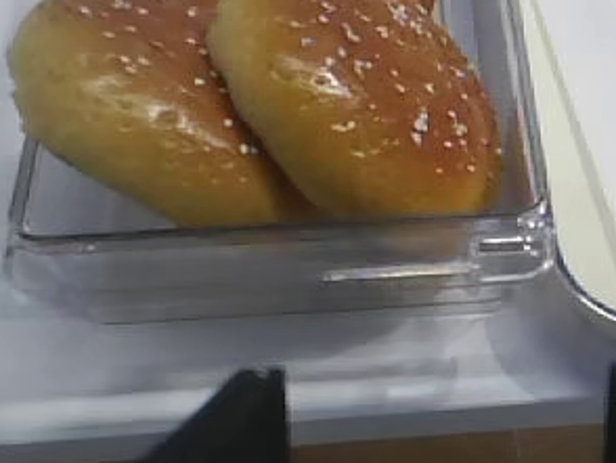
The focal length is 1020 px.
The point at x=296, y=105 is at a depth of 23.3 cm.
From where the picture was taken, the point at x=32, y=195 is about 28.2 cm away.
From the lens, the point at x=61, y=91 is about 24.8 cm away.
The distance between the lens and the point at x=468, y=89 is 25.5 cm.
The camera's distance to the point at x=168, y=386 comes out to 27.8 cm.
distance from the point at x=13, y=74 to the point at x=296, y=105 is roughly 7.4 cm
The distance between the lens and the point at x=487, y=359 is 26.8 cm.
